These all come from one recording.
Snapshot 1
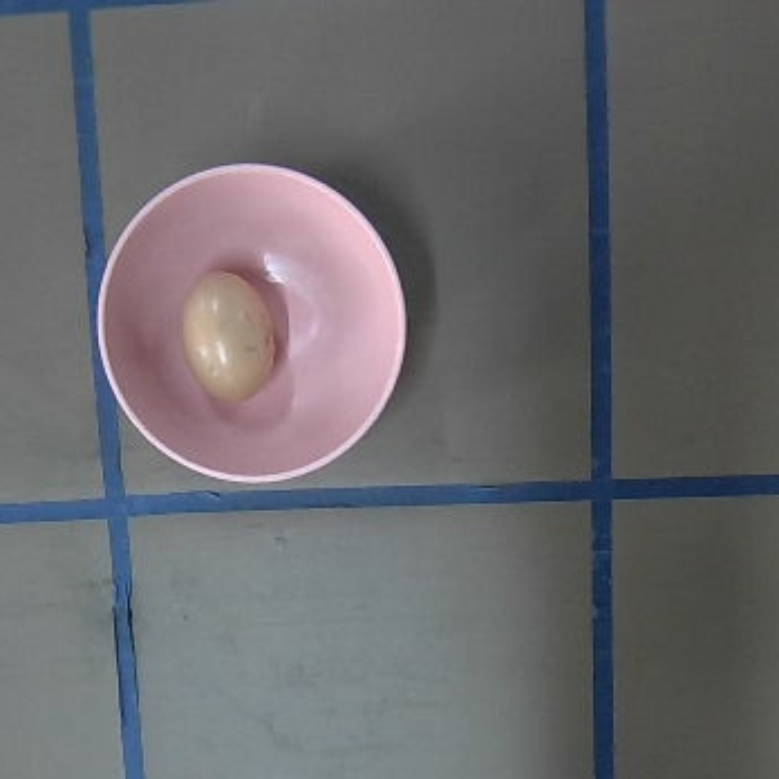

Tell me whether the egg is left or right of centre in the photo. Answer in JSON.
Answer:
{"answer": "left"}
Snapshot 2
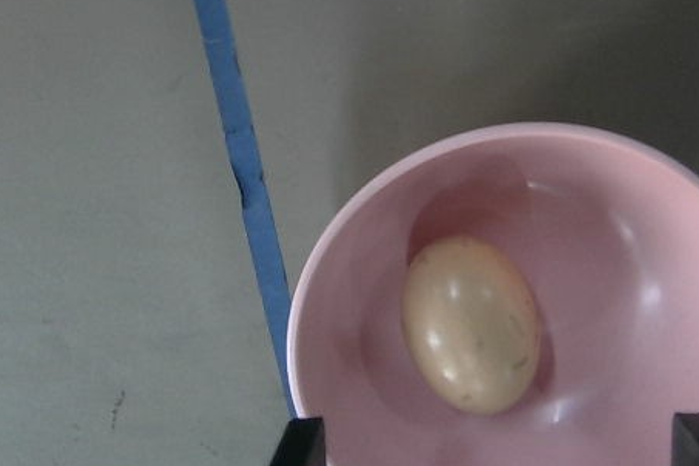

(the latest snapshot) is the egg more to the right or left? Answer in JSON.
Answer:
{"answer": "right"}
